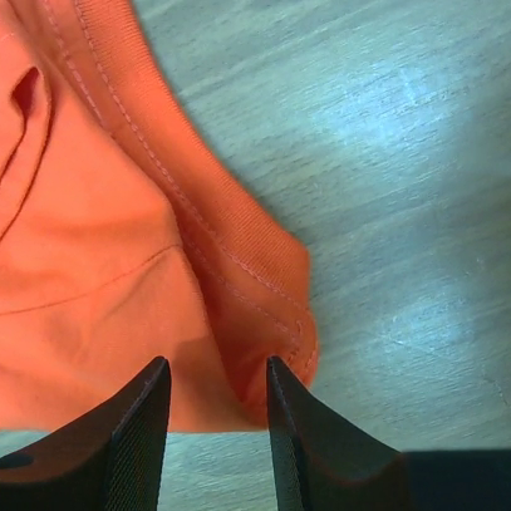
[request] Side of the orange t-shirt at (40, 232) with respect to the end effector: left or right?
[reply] left
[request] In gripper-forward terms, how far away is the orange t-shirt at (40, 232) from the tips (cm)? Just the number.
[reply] 5.2
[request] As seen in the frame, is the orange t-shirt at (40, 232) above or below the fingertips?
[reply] above
